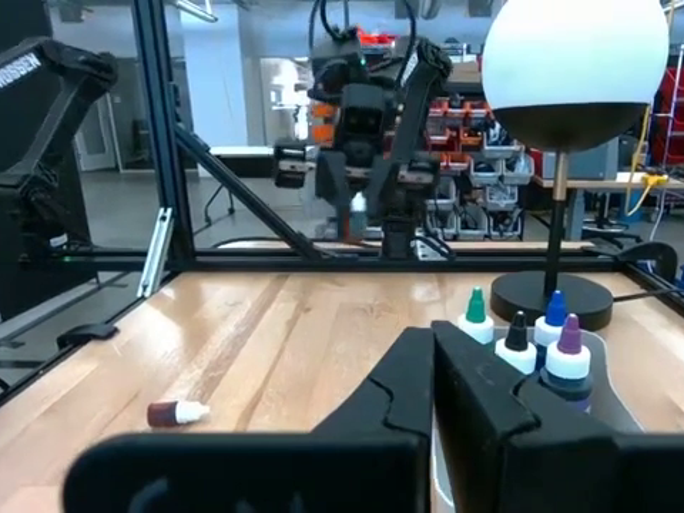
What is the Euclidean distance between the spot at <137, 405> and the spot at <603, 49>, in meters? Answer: 0.555 meters
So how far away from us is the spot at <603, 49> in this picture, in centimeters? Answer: 42.8 centimeters
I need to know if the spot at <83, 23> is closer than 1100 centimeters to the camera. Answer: Yes
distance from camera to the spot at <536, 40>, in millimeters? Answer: 454 millimeters
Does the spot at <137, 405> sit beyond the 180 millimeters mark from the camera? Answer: Yes
